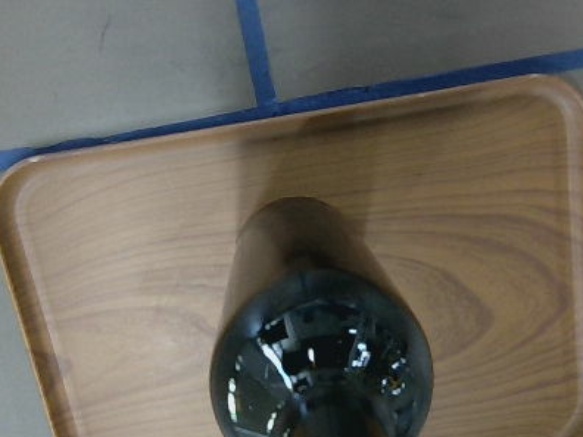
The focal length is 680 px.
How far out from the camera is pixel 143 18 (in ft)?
1.112

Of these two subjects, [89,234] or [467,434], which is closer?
[89,234]

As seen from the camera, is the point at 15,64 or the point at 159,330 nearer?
the point at 15,64

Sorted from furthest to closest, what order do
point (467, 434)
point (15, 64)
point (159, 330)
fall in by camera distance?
point (467, 434) > point (159, 330) > point (15, 64)

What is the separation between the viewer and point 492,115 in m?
0.355

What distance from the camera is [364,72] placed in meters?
0.349

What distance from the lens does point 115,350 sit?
37.4 centimetres

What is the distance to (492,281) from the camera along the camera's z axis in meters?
0.375

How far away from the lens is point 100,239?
0.360 meters

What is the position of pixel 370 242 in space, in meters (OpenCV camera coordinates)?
(0.043, 0.013, 0.368)

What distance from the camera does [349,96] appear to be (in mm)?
351

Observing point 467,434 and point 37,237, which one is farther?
point 467,434

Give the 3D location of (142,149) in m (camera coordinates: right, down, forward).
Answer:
(-0.075, -0.035, 0.351)

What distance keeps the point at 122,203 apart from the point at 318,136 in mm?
106

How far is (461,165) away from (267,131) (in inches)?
4.08

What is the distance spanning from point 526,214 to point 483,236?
2.6cm

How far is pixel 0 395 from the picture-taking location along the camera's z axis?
14.87 inches

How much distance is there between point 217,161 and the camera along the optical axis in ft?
1.164

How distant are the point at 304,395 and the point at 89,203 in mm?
208

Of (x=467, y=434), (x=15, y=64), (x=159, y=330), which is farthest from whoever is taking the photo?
(x=467, y=434)

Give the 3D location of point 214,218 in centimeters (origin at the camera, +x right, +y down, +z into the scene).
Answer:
(-4.0, 0.0, 36.1)

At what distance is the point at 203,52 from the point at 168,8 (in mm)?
26
